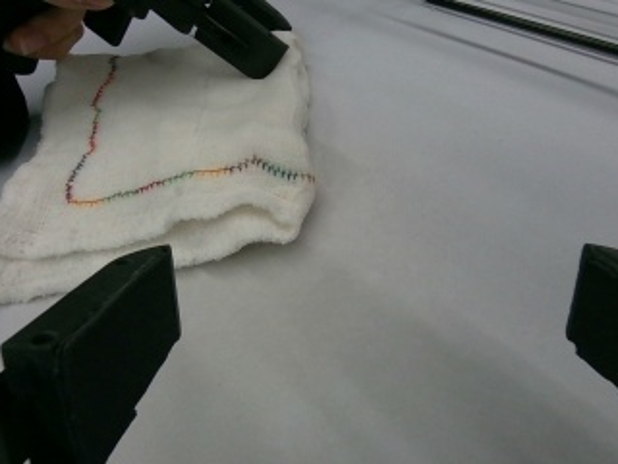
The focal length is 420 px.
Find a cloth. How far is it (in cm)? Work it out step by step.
Position in the image: (165, 145)
Edges: (3, 190), (306, 122)
Span in the image = √((306 − 3)² + (190 − 122)²) = 311 px
Real span ≈ 14.8 cm
Depth = focal length × real span / span in the image = 420 × 14.8 / 311 = 20.0 cm
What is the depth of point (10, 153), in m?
0.234
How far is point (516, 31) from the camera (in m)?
0.221
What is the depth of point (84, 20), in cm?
20.3
